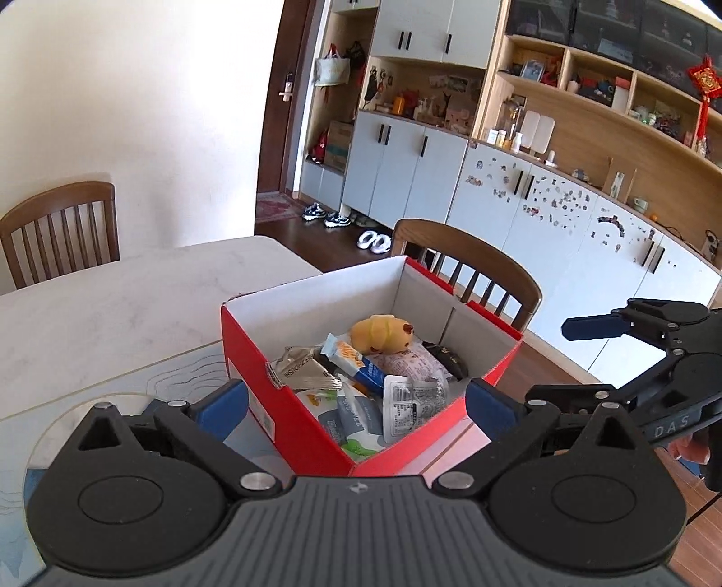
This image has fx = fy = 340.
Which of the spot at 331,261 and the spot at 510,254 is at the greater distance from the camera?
Probably the spot at 331,261.
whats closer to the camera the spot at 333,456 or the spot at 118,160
The spot at 333,456.
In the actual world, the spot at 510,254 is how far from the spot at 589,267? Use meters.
Around 0.48 m.
